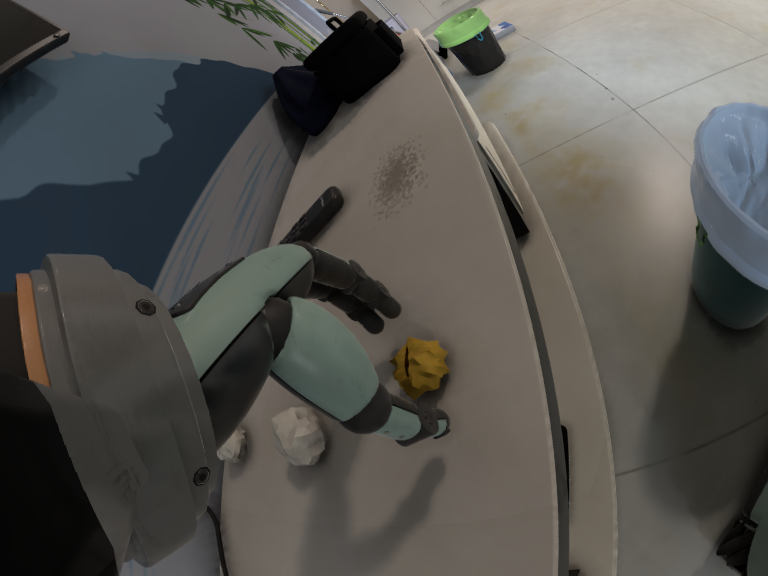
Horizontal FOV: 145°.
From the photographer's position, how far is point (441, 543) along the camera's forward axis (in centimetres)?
11.2

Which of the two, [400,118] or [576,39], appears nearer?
[400,118]

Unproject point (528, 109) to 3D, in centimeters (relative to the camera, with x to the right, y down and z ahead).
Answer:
(49.6, -61.3, 83.9)

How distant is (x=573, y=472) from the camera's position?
1.090 ft

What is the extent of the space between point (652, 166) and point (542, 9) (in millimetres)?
1486

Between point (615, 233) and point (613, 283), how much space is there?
0.388ft

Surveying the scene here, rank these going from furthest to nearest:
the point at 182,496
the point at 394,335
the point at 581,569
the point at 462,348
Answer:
1. the point at 581,569
2. the point at 394,335
3. the point at 462,348
4. the point at 182,496

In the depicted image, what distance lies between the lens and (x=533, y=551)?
0.275ft

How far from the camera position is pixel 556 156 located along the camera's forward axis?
2.274ft

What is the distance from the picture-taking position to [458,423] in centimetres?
14.1

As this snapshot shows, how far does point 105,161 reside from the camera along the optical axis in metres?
0.284

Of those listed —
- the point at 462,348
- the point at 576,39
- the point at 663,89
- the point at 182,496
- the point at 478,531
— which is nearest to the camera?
the point at 182,496

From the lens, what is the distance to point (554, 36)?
35.40 inches

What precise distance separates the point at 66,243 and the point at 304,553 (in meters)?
0.419

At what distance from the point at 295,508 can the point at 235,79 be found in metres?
0.825

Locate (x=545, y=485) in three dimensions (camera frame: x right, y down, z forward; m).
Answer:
(0.069, 0.084, 0.098)

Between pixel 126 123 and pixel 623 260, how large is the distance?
3.096ft

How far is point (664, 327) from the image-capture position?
377 mm

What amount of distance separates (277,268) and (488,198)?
6.16 inches

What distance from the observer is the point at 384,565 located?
0.121 m

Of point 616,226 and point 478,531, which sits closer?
point 478,531

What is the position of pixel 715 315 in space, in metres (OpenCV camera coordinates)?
(0.564, 0.047, 0.293)

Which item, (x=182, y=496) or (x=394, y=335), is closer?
(x=182, y=496)
